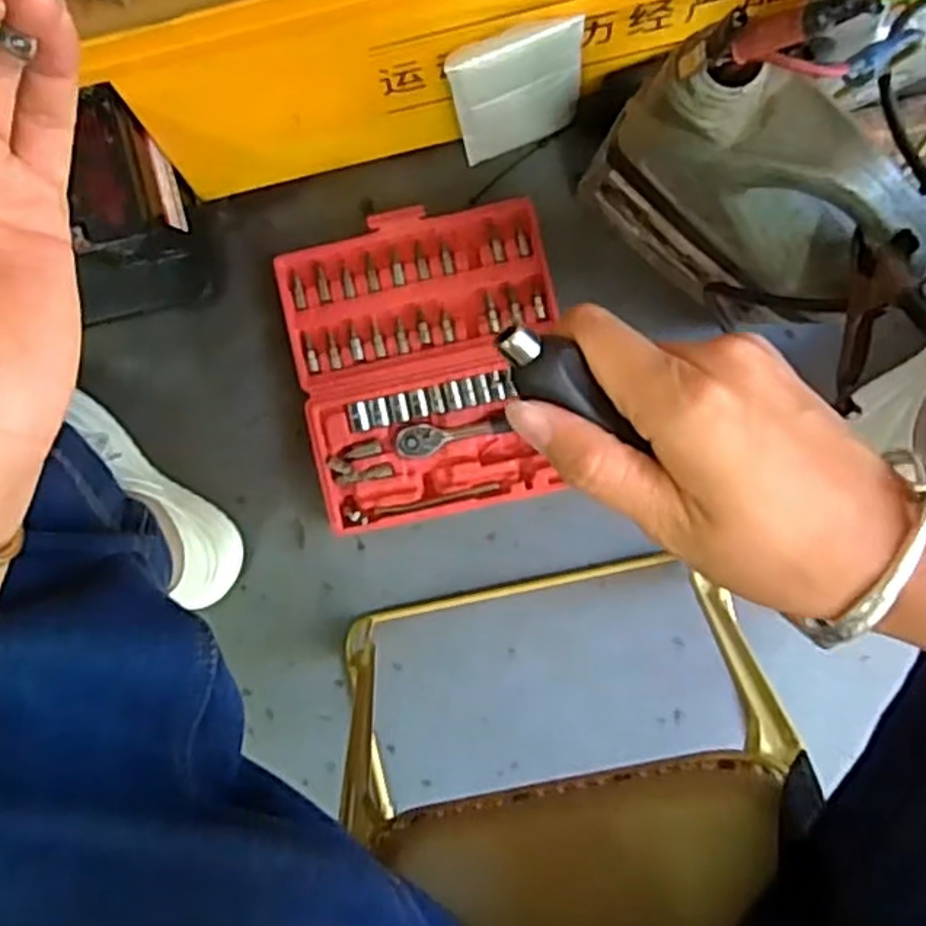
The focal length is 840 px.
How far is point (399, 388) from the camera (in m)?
0.739
